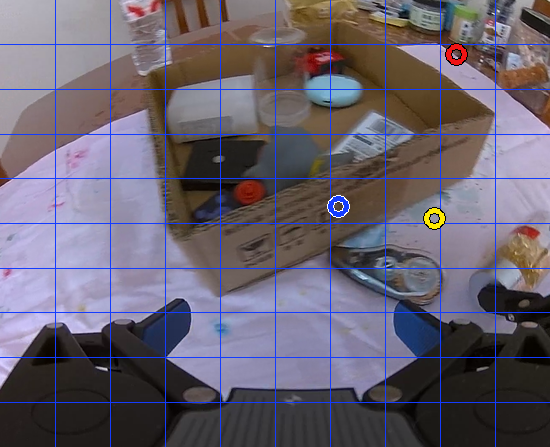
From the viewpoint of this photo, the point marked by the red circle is 0.432 m away.
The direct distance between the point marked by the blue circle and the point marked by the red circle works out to 0.466 m.
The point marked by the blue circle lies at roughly 0.193 m from the camera.
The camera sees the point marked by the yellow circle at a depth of 0.240 m.
